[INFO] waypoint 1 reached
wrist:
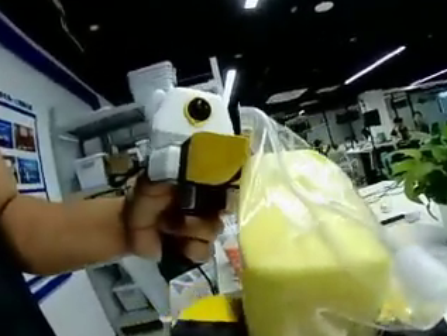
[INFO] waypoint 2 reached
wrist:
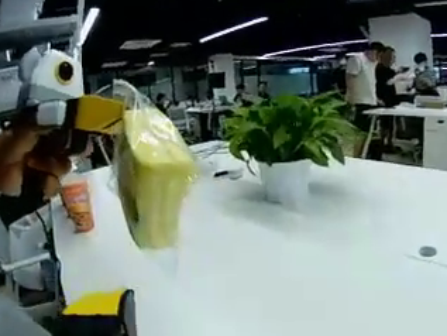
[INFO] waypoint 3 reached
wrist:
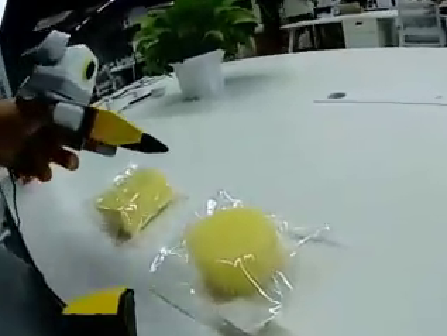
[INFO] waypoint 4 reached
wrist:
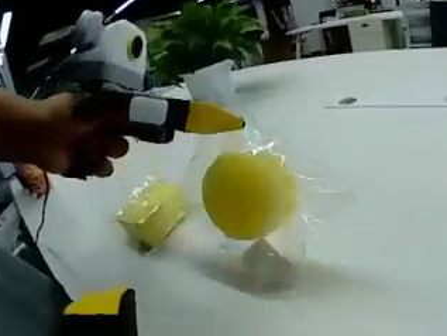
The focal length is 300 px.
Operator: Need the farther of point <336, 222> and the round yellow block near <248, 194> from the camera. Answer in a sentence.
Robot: Point <336, 222> is the farther one.
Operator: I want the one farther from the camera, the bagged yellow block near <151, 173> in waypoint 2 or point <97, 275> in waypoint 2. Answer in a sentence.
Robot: Point <97, 275> in waypoint 2 is further.
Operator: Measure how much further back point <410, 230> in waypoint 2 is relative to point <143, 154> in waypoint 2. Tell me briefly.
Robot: 0.36 m.
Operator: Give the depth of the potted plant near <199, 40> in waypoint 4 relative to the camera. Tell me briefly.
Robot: Depth: 0.78 m.
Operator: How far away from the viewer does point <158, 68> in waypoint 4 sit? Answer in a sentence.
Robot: The depth is 0.86 m.
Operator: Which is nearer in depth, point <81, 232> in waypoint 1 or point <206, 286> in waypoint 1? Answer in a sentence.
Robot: It's point <81, 232> in waypoint 1.
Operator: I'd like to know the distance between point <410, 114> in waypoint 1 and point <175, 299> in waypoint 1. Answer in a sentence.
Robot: The distance is about 5.34 m.
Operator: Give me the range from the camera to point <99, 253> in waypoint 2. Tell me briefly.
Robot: Roughly 0.68 m.
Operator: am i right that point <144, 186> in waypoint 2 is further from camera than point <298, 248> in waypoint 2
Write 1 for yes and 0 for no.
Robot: 0
